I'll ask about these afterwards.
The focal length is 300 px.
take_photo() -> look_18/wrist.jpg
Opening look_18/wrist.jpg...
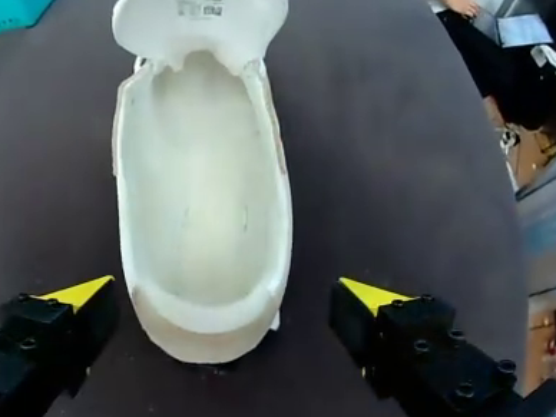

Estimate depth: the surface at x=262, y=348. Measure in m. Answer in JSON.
{"value_m": 0.202}
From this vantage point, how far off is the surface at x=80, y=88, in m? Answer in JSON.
{"value_m": 0.238}
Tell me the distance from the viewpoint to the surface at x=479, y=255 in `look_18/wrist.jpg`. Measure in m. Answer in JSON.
{"value_m": 0.263}
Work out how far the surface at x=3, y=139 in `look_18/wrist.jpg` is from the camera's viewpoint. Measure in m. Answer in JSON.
{"value_m": 0.202}
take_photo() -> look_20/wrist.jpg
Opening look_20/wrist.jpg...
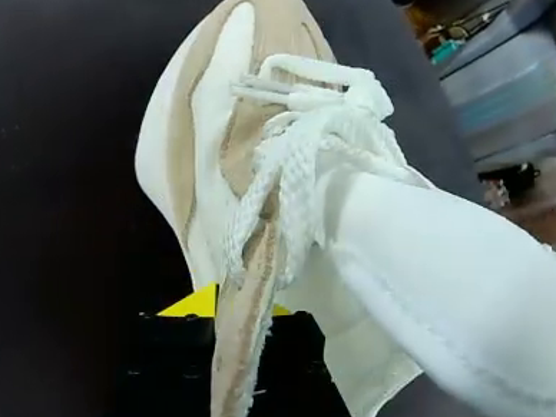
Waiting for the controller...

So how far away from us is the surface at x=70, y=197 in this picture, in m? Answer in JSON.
{"value_m": 0.158}
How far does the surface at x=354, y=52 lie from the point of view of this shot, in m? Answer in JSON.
{"value_m": 0.292}
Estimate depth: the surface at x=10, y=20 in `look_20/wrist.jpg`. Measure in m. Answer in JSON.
{"value_m": 0.135}
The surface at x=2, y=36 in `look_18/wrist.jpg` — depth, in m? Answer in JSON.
{"value_m": 0.237}
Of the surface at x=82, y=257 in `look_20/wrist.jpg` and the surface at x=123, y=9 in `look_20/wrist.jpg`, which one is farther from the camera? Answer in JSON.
{"value": "surface at x=123, y=9 in `look_20/wrist.jpg`"}
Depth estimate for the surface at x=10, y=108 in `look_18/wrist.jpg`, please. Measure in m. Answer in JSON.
{"value_m": 0.213}
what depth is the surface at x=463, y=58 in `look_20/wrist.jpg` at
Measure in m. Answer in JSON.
{"value_m": 0.596}
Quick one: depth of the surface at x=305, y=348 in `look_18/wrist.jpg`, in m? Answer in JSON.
{"value_m": 0.208}
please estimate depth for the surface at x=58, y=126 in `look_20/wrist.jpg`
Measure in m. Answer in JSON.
{"value_m": 0.157}
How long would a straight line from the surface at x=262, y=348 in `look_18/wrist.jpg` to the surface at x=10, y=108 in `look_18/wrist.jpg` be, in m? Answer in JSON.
{"value_m": 0.337}
